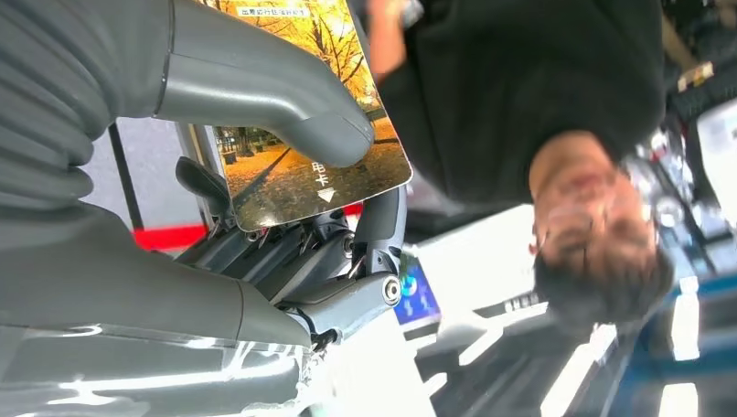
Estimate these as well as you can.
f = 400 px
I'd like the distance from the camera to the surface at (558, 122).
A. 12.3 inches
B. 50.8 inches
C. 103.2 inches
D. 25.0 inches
D. 25.0 inches
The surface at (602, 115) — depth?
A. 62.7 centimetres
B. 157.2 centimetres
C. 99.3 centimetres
A. 62.7 centimetres
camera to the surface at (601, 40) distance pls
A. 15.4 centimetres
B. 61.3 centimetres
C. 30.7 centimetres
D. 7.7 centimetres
B. 61.3 centimetres
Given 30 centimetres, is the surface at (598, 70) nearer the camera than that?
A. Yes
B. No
B. No
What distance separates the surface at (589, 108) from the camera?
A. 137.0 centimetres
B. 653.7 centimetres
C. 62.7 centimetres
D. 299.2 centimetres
C. 62.7 centimetres
